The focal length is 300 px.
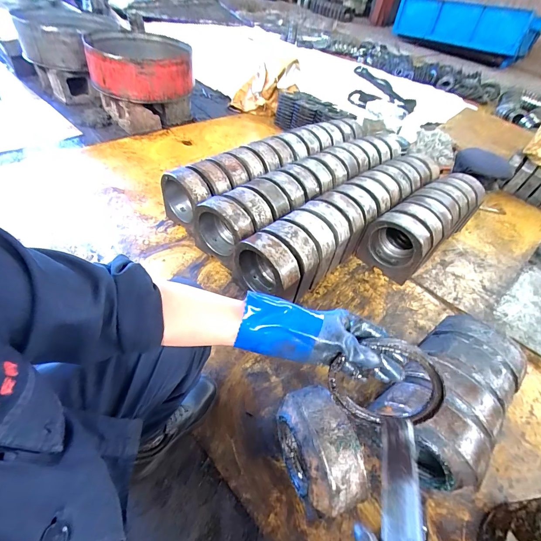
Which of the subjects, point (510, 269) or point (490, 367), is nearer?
point (490, 367)

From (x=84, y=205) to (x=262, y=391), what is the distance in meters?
1.056

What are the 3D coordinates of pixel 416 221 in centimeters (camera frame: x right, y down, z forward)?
(55.0, -18.3, 111.2)

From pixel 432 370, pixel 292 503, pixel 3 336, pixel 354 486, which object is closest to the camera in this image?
pixel 3 336

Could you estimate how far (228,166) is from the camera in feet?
3.863

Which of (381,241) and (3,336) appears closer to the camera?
(3,336)

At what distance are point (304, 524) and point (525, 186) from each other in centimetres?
207.6

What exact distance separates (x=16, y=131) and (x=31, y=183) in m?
0.672

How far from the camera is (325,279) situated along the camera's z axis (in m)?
1.154

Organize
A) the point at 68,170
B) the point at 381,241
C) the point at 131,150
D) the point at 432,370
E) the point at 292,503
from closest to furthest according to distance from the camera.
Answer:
the point at 432,370, the point at 292,503, the point at 381,241, the point at 68,170, the point at 131,150

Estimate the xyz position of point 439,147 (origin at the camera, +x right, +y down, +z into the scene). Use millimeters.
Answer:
(1142, -827, 1993)

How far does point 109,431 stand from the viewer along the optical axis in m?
0.399

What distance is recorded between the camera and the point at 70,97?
5.586 feet

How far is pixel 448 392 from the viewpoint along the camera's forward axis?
65.3 centimetres

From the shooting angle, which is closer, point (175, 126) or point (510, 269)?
point (510, 269)

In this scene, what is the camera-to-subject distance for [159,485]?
0.661 metres

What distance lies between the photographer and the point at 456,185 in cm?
130.9

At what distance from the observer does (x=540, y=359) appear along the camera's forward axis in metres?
1.000

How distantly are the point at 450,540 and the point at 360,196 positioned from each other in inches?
41.16

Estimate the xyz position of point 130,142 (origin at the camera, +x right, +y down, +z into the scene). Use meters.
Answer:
(-0.743, -0.678, 1.566)

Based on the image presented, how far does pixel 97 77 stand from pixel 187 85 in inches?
16.47

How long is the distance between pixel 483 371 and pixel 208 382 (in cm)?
67.2

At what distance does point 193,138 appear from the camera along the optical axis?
1.657 metres
